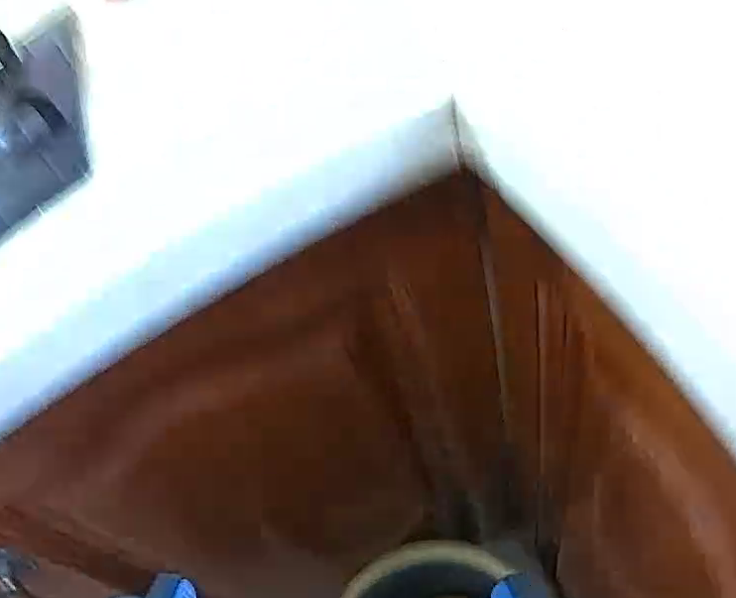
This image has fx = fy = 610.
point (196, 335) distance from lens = 28.7 centimetres
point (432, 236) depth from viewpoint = 31.4 centimetres
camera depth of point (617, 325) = 22.0 centimetres
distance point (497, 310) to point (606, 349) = 13.1 centimetres
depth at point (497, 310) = 37.7 centimetres
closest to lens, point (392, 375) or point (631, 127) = Point (631, 127)
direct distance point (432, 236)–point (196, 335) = 12.9 centimetres
